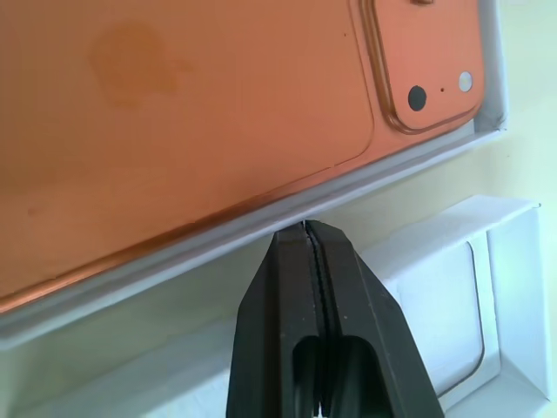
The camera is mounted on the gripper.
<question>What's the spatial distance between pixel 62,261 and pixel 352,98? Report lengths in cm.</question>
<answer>That's roughly 9 cm.</answer>
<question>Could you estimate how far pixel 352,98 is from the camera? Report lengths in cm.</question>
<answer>10 cm or so.</answer>
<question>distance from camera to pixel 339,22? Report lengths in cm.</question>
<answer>9 cm, roughly.</answer>
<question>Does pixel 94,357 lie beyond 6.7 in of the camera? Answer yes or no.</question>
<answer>No</answer>
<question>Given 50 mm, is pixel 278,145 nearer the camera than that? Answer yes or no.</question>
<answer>No</answer>
